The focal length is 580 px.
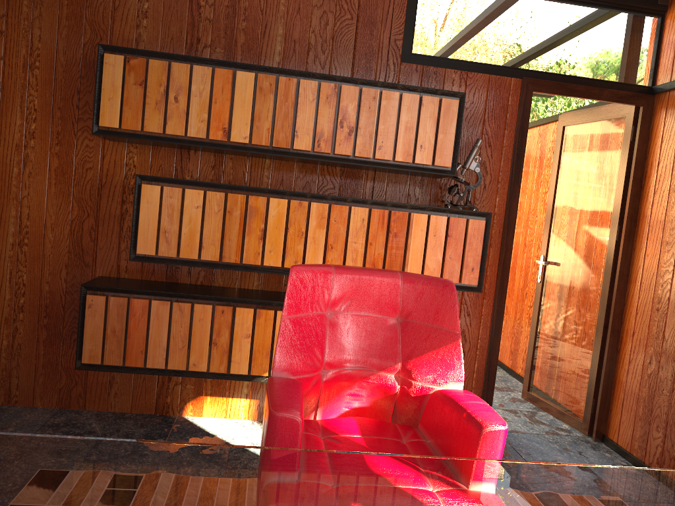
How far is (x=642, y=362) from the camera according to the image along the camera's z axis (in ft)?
9.95

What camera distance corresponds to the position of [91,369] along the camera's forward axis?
2.65m

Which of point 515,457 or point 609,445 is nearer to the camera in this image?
point 515,457

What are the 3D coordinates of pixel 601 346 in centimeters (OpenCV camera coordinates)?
(150, 53, 331)

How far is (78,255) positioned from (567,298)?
2.81 m

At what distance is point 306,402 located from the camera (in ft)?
6.19

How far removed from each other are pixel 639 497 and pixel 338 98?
201cm

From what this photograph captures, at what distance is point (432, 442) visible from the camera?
1765 millimetres

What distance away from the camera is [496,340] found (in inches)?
124

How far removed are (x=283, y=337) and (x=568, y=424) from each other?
2.46m

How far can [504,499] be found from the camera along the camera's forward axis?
3.65ft

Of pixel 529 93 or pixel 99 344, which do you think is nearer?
pixel 99 344

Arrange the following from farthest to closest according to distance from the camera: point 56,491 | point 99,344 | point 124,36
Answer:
point 124,36 → point 99,344 → point 56,491

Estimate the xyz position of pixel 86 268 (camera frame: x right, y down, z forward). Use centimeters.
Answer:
(-124, 8, 289)

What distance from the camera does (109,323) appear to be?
2617mm

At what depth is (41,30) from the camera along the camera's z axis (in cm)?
277

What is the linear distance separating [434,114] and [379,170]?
384 mm

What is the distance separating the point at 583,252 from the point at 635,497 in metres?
2.54

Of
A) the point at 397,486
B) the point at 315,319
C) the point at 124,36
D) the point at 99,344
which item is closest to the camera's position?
the point at 397,486

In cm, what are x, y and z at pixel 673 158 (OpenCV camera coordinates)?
(169, -48, 295)

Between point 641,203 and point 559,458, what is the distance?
4.68ft

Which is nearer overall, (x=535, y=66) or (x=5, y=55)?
(x=5, y=55)

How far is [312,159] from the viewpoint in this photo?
2.67 m
